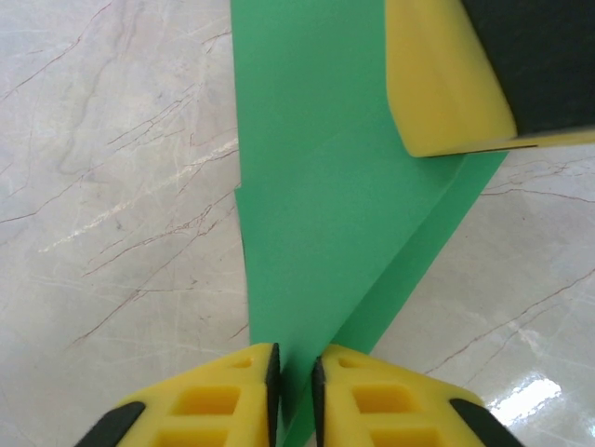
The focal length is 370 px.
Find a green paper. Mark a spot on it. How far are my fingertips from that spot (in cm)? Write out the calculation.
Where the fingertips would meet: at (295, 363), depth: about 9.3 cm
Green paper: at (348, 218), depth: about 11.2 cm
Ahead = object depth - fingertip depth = 11.2 - 9.3 = 1.9 cm
Right of the fingertips: about 1.6 cm
Down from the fingertips: about -3.7 cm
Distance = sqrt(ahead^2 + right^2 + down^2) = sqrt(1.9^2 + 1.6^2 + (-3.7)^2) = 4.5 cm
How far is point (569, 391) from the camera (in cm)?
10.4
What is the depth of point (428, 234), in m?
0.11
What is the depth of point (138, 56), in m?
0.14
